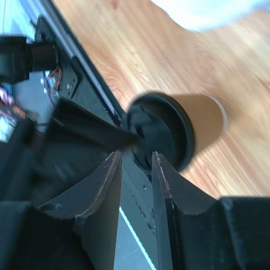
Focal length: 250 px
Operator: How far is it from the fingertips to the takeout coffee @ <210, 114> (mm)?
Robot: 144
